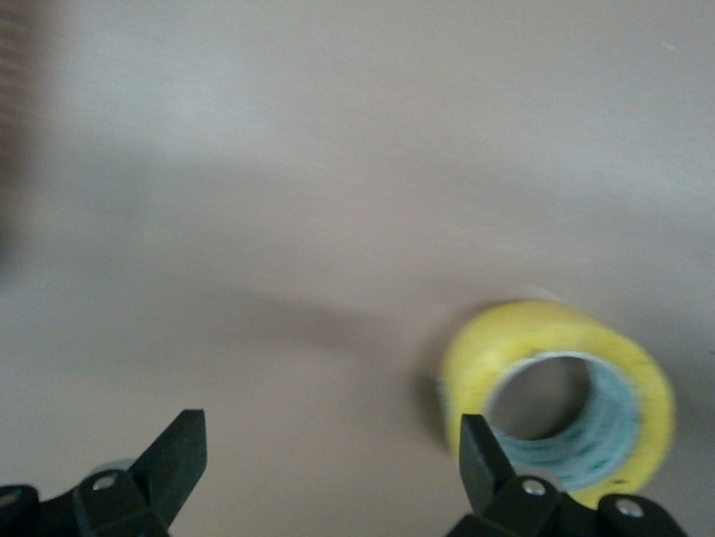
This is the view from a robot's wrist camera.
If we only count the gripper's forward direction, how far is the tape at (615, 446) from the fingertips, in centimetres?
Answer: 6.6 cm
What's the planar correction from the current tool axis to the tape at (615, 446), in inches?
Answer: 5.8 in right, then 1.5 in down
